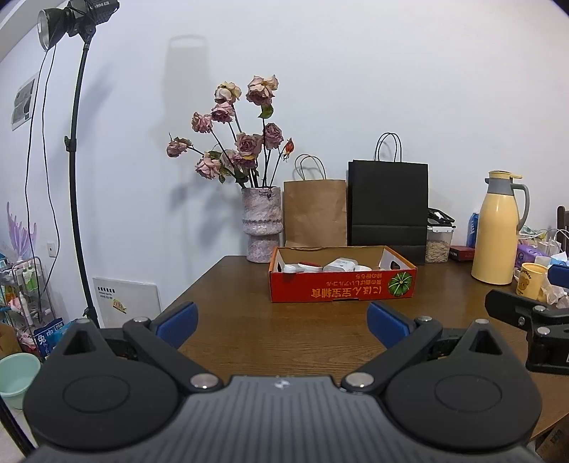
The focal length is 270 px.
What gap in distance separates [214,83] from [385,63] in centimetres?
64.3

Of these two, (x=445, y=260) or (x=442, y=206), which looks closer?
(x=445, y=260)

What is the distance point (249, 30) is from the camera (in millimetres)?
797

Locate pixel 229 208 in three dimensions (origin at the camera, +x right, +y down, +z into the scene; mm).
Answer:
(-195, -103, 946)

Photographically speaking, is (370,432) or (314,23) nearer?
(370,432)

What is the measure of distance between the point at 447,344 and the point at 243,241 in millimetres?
907

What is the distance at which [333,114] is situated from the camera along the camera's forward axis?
0.84 meters

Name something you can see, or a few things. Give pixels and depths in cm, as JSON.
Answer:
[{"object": "light stand", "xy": [72, 178], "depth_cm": 63.2}, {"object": "black paper bag", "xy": [388, 207], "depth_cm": 77.1}, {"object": "shallow red cardboard box", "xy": [341, 286], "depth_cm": 54.6}, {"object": "yellow thermos", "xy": [498, 232], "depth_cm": 54.1}, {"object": "brown paper bag", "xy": [314, 213], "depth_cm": 84.6}, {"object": "brown wooden table", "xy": [248, 321], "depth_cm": 48.5}]

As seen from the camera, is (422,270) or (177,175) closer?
(422,270)

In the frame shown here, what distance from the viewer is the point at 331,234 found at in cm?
83.6

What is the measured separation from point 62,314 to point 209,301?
4.631 feet

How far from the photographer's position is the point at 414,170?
741 mm

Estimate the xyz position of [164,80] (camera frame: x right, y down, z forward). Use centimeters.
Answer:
(-48.9, -64.3, 87.1)

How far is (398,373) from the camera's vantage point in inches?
2.49

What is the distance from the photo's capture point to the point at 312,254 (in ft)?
2.51

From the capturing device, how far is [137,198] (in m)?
0.98

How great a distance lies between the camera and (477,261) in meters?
0.62

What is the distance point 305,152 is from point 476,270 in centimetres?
66.9
